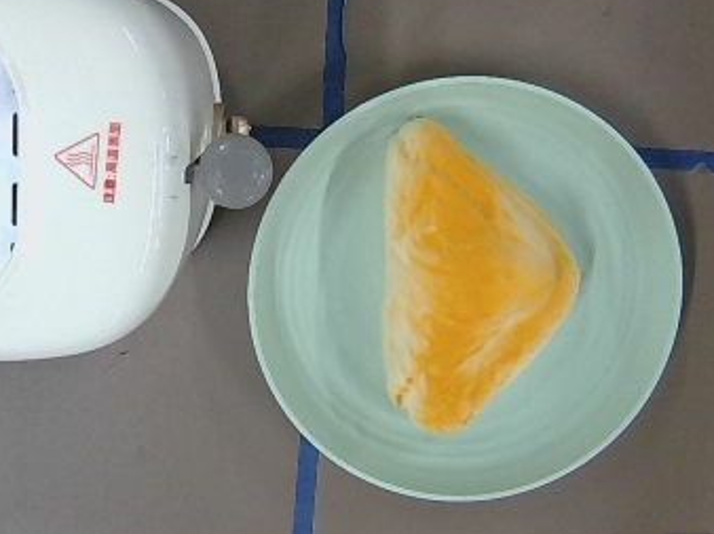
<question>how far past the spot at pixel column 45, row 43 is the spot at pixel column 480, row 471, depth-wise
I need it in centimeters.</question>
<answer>About 19.4 cm.</answer>
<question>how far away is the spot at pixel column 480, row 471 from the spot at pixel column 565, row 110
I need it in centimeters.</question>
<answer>Around 17.5 cm, point to point.</answer>
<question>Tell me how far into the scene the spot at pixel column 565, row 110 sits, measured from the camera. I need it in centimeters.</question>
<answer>It's roughly 43.6 cm from the lens.</answer>
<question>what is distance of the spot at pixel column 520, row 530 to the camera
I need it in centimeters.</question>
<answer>50.2 cm.</answer>
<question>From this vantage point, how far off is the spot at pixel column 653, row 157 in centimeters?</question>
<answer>Estimated at 46.7 cm.</answer>
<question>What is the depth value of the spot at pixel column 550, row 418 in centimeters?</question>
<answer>Its depth is about 48.0 cm.</answer>
